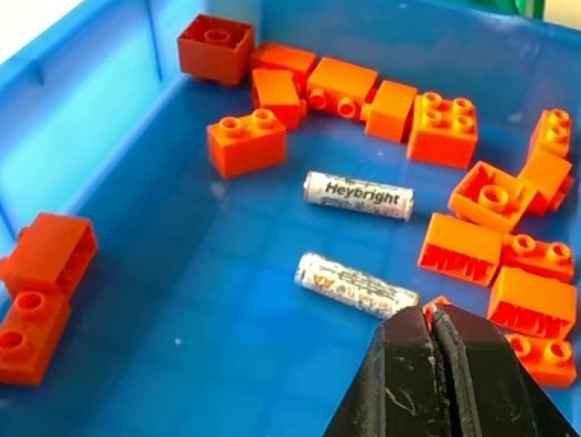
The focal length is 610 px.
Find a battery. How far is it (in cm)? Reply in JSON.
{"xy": [324, 189], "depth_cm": 25.5}
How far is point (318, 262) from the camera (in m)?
0.23
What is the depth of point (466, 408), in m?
0.07
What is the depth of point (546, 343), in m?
0.21
